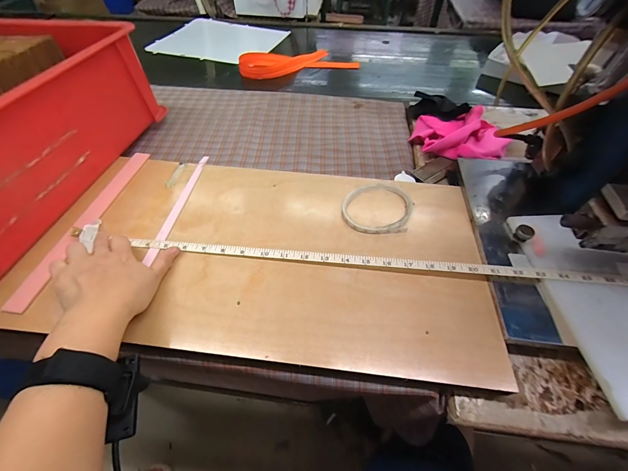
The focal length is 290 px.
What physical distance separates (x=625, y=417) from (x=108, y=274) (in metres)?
0.50

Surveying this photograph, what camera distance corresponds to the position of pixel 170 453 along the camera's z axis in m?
0.85

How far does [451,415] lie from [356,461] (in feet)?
2.34

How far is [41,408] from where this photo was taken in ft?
0.62

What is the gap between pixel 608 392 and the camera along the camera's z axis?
26.5cm

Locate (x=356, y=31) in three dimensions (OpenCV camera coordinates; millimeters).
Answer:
(157, -751, 1055)

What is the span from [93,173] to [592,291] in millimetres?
685

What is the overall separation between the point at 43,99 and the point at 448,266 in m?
0.55

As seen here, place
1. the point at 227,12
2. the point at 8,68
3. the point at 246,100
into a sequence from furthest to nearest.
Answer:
1. the point at 227,12
2. the point at 246,100
3. the point at 8,68

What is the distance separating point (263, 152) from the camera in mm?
538

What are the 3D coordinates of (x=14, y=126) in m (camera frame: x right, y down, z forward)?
(-0.354, -0.129, 0.337)

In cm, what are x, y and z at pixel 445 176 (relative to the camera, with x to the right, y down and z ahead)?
(22.4, -10.0, 48.6)

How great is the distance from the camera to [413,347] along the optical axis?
0.30m

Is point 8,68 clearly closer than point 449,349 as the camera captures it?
No

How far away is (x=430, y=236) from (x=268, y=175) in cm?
26.3

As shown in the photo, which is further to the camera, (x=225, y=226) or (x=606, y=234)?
(x=225, y=226)

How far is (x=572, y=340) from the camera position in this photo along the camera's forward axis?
29.6cm

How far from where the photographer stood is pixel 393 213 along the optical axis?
408 mm

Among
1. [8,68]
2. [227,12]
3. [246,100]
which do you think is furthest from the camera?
[227,12]

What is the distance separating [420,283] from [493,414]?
0.14m

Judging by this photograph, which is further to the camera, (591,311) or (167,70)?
(167,70)

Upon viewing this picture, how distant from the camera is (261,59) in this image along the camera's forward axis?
31.84 inches

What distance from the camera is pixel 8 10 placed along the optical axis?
1.24m
